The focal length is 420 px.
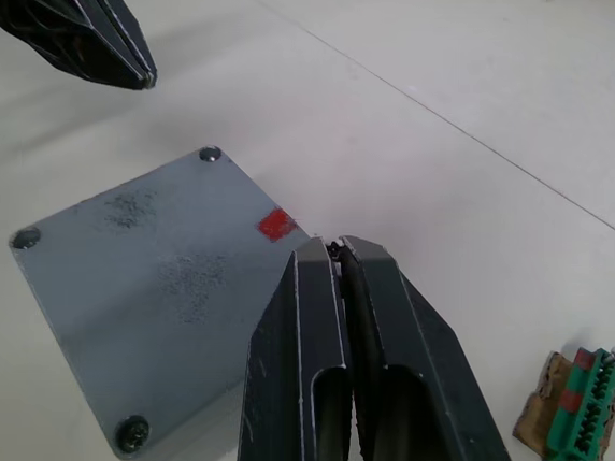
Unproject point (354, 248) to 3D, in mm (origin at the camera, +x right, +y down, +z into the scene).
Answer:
(9, 4, 82)

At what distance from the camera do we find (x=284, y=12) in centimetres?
35.3

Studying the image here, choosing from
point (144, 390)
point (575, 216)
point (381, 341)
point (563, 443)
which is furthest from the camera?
point (575, 216)

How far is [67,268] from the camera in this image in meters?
0.121

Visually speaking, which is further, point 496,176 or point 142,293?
point 496,176

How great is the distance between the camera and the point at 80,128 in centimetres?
23.5

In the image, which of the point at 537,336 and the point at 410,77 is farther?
the point at 410,77

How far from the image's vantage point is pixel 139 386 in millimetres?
97

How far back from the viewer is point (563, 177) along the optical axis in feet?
0.797

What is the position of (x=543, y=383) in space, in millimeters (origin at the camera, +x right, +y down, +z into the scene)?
(88, 57, 160)

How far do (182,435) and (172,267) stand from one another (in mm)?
43

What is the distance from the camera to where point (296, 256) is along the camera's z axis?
0.085 meters

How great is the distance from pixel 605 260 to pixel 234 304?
18.7cm

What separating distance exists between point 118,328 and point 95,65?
74mm

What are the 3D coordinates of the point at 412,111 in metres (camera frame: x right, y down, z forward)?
(0.067, -0.076, 0.274)

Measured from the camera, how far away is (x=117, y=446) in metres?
0.088

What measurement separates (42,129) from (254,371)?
0.765 ft

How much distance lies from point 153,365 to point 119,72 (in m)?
0.081

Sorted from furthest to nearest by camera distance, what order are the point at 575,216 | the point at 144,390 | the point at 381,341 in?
the point at 575,216
the point at 144,390
the point at 381,341

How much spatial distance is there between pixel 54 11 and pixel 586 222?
243 millimetres

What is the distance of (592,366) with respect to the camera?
0.509 feet

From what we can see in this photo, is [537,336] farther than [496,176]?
No

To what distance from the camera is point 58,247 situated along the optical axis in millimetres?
124
